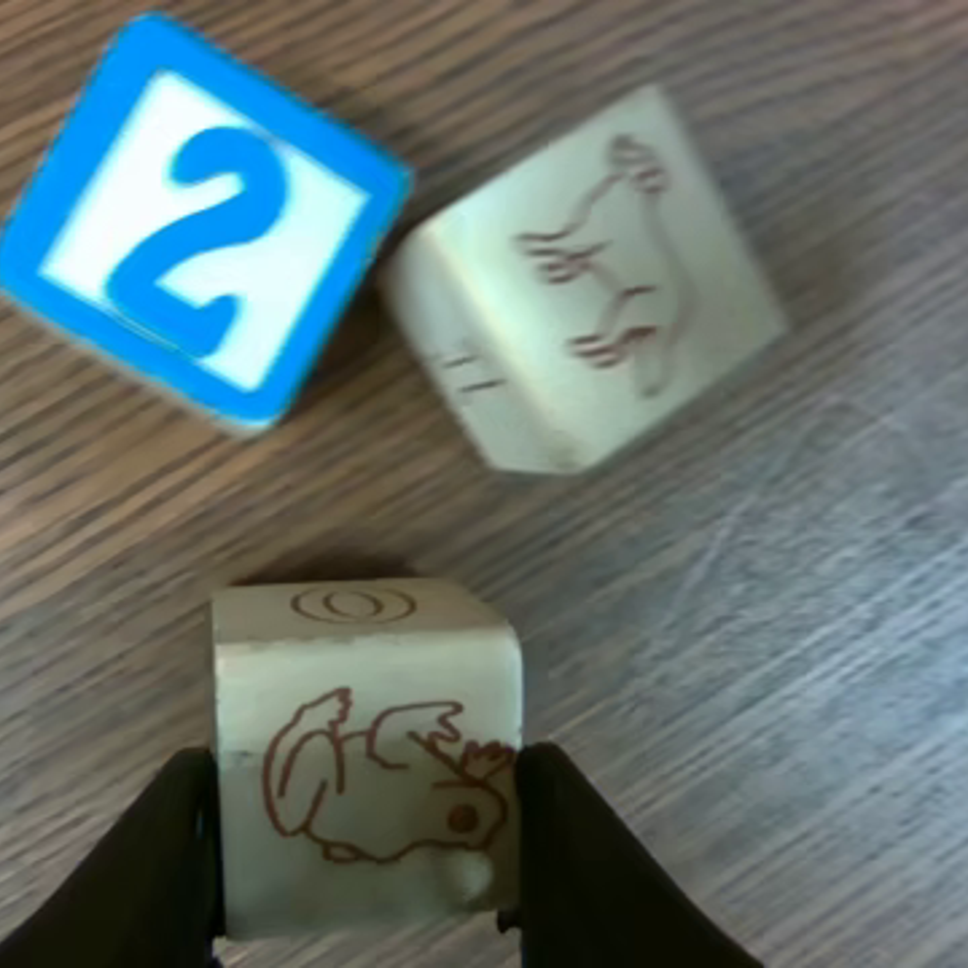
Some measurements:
Query: If you stretched a string from the bird cube at (576, 294) straight to the blue-faced cube at (205, 211), how long would it be (meters)?
Result: approx. 0.037 m
Query: How wide do my fingers need to spread to hold the blue-faced cube at (205, 211) (meters)?
Result: approx. 0.030 m
Query: distance camera the blue-faced cube at (205, 211)
Report lengths in meters.
Result: approx. 0.081 m
